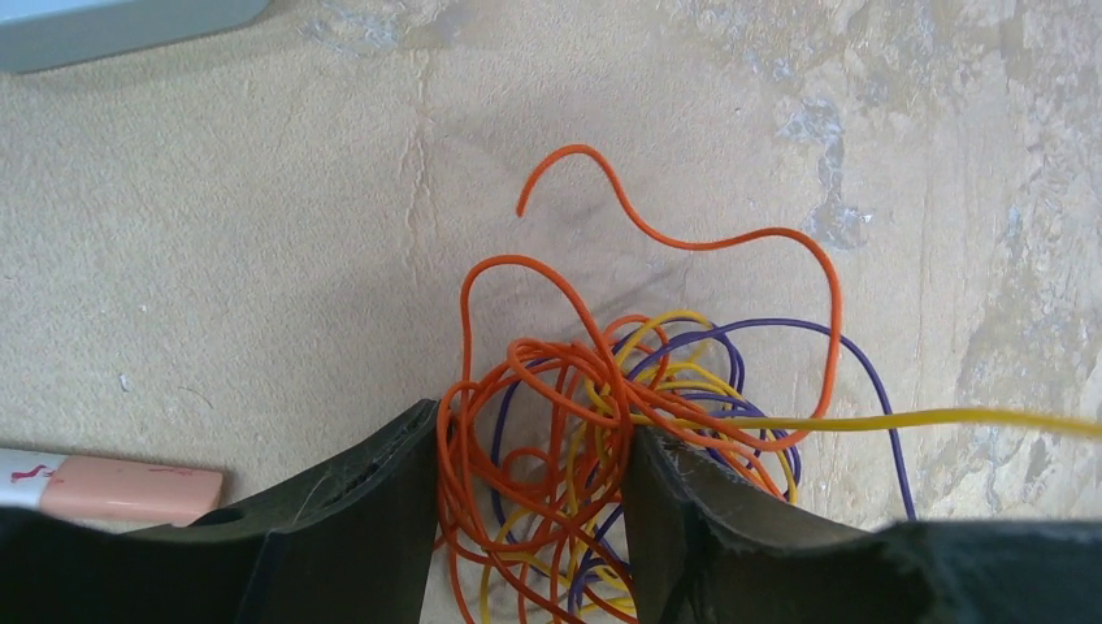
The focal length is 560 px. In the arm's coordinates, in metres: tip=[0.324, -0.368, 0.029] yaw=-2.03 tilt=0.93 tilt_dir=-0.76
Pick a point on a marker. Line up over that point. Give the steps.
Marker: pixel (74, 486)
Going straight down, the gripper lands at: (513, 406)
Gap right in the picture ≈ -0.098 m
Gap up in the picture ≈ -0.013 m
Picture right, in the arm's axes = (cos(yaw), sin(yaw)) = (cos(-2.03), sin(-2.03)) = (-0.443, -0.896)
Picture up, in the arm's axes = (-sin(yaw), cos(yaw)) = (0.896, -0.443)
Move = gap right × picture right + gap up × picture up = -0.098 × (-0.443, -0.896) + (-0.013) × (0.896, -0.443) = (0.032, 0.094) m
Goal = tip + move = (0.324, -0.368) + (0.032, 0.094) = (0.356, -0.274) m
Length of the move = √(0.032² + 0.094²) = 0.099 m
Lined up before moving (within 0.02 m)? 0.099 ≥ 0.02, so no
